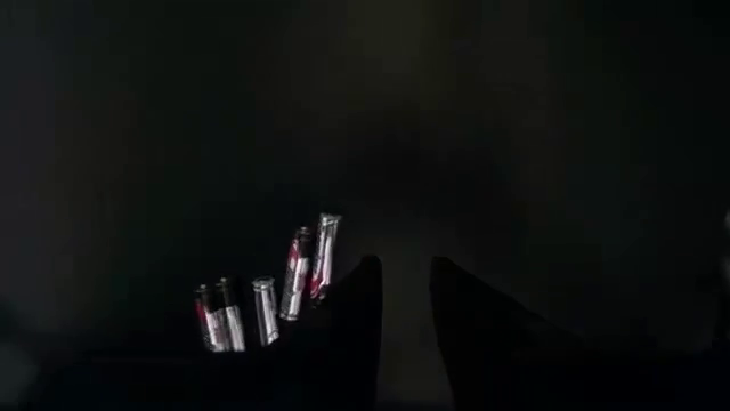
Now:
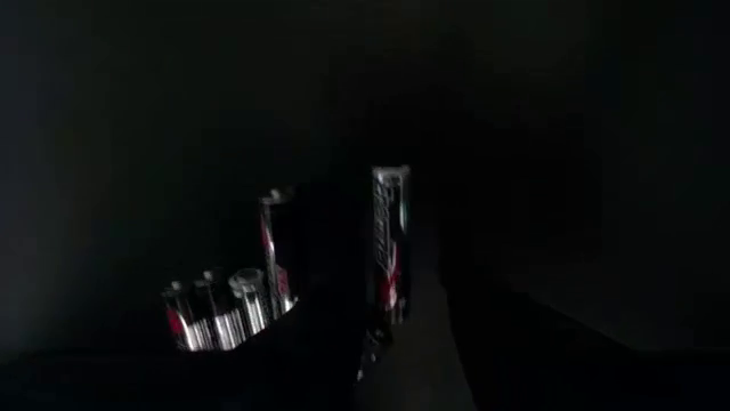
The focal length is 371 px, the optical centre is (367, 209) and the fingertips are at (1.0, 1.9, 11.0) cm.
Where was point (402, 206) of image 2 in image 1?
[328, 241]
